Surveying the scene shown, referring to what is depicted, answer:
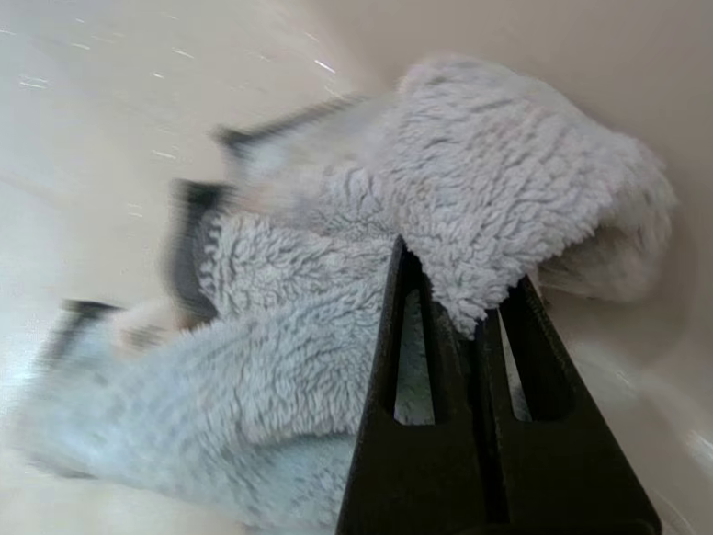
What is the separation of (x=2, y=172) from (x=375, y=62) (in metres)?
0.122

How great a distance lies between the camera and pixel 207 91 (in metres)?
0.202

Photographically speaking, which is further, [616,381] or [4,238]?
[4,238]

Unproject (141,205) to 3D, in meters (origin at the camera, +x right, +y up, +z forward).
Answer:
(-0.068, 0.020, 0.196)

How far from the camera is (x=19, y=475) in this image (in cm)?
17.7

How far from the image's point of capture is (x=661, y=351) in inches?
5.79

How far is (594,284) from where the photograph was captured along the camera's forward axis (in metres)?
0.131

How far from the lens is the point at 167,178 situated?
19.7 cm

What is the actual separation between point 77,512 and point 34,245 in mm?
80

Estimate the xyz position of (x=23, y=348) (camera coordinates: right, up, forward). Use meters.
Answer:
(-0.098, -0.024, 0.184)

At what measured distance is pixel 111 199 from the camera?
0.643 feet

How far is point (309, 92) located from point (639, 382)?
0.436 ft

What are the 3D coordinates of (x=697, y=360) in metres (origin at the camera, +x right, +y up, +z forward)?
(0.086, -0.023, 0.141)

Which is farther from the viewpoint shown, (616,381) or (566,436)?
(616,381)

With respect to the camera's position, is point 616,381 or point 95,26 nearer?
point 616,381

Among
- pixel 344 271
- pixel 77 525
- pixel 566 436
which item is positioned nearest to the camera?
pixel 566 436

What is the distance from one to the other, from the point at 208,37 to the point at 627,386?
170mm

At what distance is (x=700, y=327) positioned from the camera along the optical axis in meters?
0.137

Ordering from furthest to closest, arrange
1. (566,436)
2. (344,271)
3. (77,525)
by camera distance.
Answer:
(77,525), (344,271), (566,436)

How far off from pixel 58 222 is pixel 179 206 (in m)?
0.037

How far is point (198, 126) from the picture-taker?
0.200m

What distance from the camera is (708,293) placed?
0.131m

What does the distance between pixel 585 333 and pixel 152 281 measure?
129 millimetres
